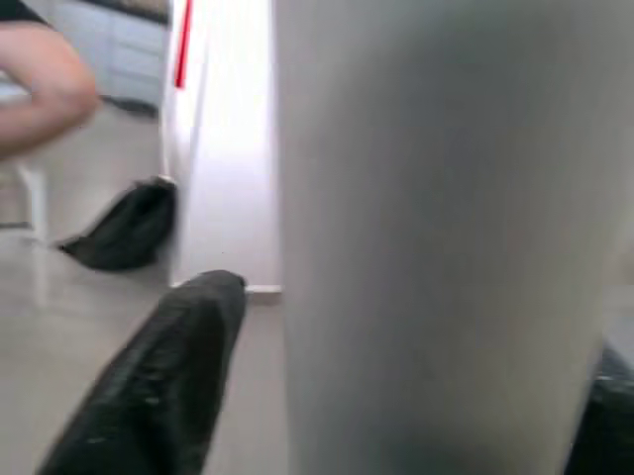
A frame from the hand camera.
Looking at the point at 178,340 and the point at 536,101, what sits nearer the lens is the point at 536,101.
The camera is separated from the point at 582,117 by 0.04 m.
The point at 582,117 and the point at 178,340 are 0.06 m apart.
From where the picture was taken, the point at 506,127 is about 0.04 m away.
